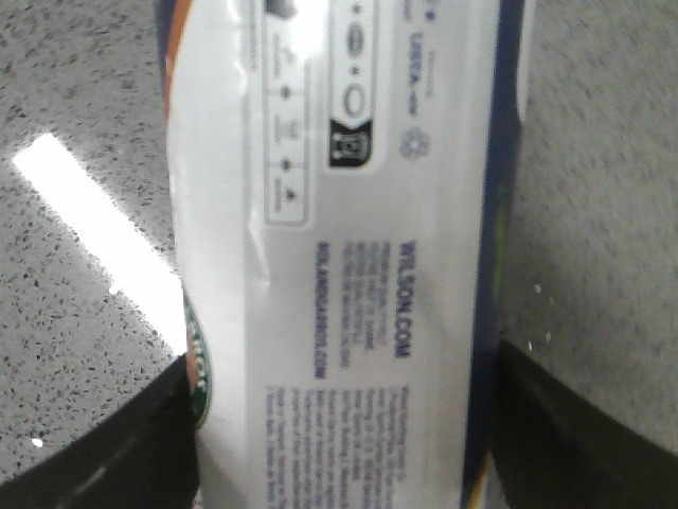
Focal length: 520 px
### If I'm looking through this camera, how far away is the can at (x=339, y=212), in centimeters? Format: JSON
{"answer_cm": 7.2}

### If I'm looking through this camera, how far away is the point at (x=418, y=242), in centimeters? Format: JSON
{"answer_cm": 7.5}

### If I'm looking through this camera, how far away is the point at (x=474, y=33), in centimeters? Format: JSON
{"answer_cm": 7.2}

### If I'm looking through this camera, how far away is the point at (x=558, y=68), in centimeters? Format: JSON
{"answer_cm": 25.4}

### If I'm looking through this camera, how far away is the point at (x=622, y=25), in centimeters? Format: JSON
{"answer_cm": 25.7}

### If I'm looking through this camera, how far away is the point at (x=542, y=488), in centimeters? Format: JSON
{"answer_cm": 6.3}

